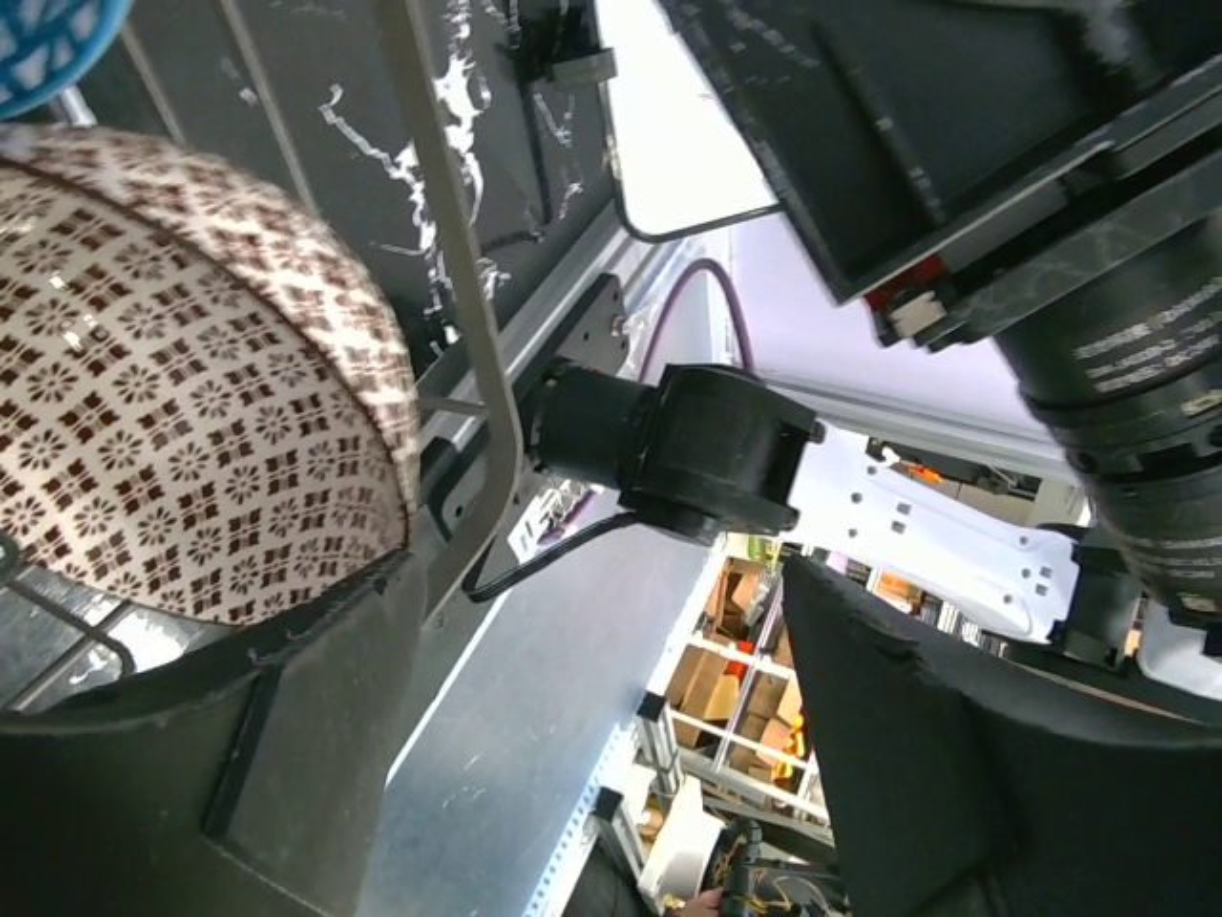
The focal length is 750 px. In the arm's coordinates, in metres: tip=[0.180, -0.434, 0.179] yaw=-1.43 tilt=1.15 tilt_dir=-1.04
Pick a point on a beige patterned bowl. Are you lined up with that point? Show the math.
Beige patterned bowl: pixel (167, 491)
Where the gripper would land if lowered straight down: (192, 433)
Offset right in the picture: about -0.006 m
Offset up in the picture: about -0.017 m
Picture right, in the arm's axes = (cos(yaw), sin(yaw)) = (cos(-1.43), sin(-1.43)) = (0.140, -0.990)
Picture up, in the arm's axes = (-sin(yaw), cos(yaw)) = (0.990, 0.140)
Move = offset right * picture right + offset up * picture up = -0.006 * (0.140, -0.990) + (-0.017) * (0.990, 0.140) = (-0.018, 0.004) m
Goal = tip + move = (0.180, -0.434) + (-0.018, 0.004) = (0.162, -0.430) m
Length of the move = sqrt((-0.018)^2 + 0.004^2) = 0.018 m
Lined up (within 0.02 m)? 0.018 < 0.02, so yes
